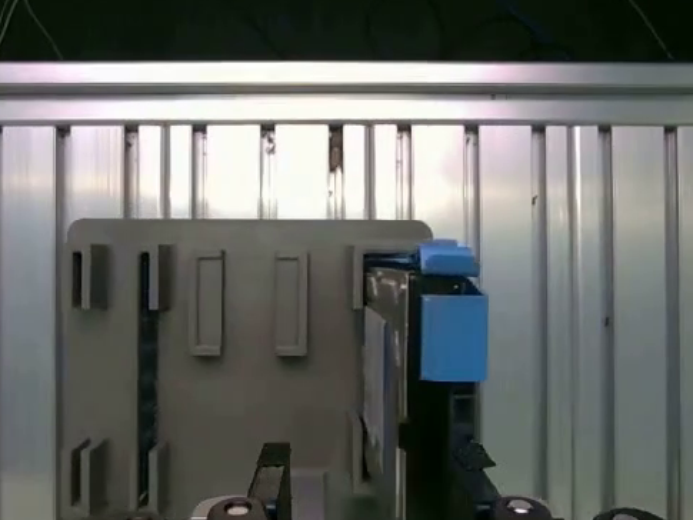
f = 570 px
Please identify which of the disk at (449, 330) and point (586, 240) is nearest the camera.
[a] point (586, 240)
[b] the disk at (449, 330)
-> [b]
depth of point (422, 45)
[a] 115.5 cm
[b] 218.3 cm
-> [a]
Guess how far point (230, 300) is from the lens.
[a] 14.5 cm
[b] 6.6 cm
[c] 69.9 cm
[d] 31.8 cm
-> [d]
